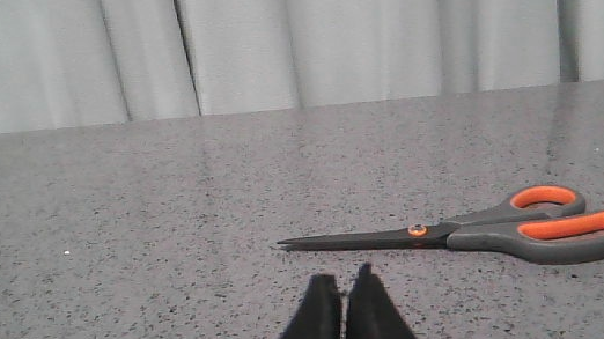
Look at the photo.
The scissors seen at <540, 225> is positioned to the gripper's right.
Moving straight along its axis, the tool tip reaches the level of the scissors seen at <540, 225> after 0.187 metres.
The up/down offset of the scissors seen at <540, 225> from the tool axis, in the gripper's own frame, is 0.078 metres down.
